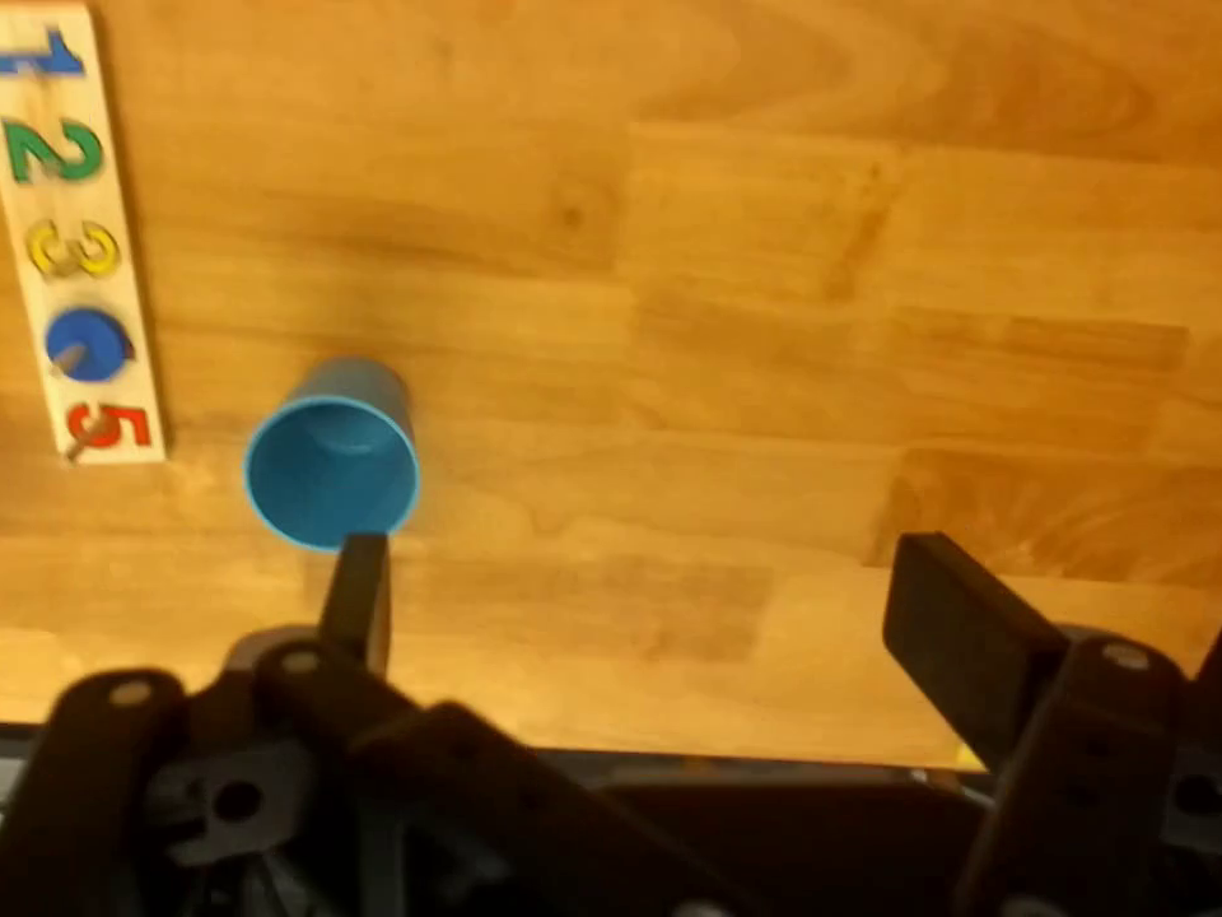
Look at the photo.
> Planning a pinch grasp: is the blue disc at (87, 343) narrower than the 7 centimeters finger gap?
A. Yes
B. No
A
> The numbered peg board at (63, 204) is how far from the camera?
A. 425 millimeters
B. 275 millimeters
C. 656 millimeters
A
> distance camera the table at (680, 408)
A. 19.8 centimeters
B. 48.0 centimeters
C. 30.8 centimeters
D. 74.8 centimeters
B
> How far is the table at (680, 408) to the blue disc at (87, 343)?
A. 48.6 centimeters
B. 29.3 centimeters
B
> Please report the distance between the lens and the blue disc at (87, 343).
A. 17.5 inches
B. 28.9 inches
A
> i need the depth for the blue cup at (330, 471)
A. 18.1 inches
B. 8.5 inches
A
